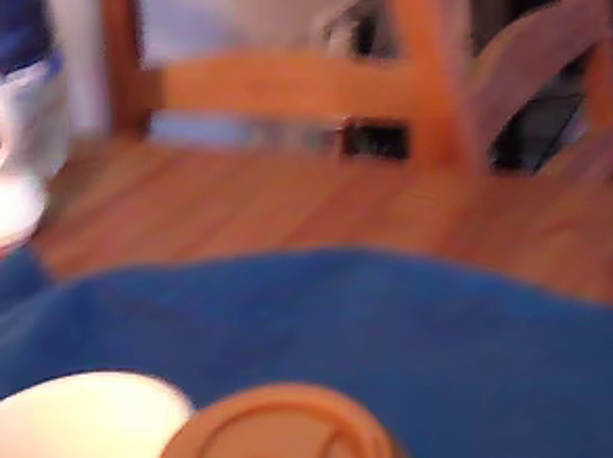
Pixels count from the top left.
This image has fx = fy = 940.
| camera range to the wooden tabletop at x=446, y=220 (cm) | 58.8 |
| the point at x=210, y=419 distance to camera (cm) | 10.8 |
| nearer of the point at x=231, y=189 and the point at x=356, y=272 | point at x=356, y=272 |
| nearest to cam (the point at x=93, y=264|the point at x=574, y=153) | point at x=93, y=264 |
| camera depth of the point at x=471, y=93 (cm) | 71.9 |
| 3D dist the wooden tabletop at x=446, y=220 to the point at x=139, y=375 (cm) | 24.1 |
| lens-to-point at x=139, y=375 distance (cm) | 42.5 |
